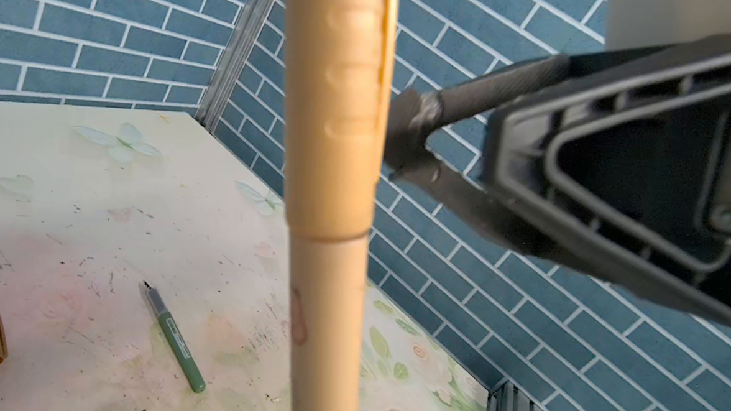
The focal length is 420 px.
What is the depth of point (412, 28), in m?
0.682
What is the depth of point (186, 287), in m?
0.463
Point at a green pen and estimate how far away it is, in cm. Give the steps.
Position in the image: (166, 319)
Edges: (146, 282), (202, 391)
Size in pixels = √((202 − 146)² + (391 − 282)²) = 123 px
Physical size ≈ 12.0 cm
Distance = focal length × physical size ÷ size in pixels = 420 × 12.0 ÷ 123 = 41.0 cm
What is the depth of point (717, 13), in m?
0.113
